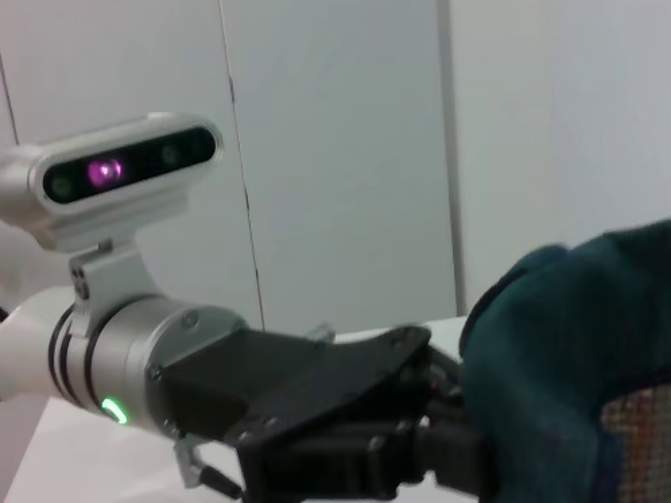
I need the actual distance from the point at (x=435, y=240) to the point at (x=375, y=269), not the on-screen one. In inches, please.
4.7 inches
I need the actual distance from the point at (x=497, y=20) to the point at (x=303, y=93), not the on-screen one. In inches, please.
14.4 inches
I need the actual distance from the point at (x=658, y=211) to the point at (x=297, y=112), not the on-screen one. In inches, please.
28.1 inches
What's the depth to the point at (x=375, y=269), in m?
1.431 metres
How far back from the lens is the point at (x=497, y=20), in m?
1.121 metres
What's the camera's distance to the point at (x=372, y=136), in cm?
138.3 centimetres
